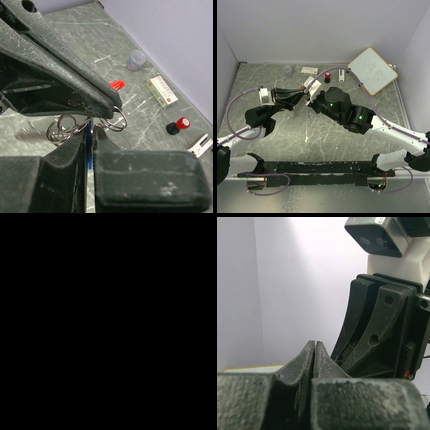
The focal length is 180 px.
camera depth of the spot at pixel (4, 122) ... 45.2 cm
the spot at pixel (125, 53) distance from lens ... 70.1 cm
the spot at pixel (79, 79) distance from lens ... 9.6 cm
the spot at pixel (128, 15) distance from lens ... 73.0 cm
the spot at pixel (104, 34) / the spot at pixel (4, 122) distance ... 50.7 cm
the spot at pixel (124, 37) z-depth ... 74.4 cm
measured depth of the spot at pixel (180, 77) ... 69.7 cm
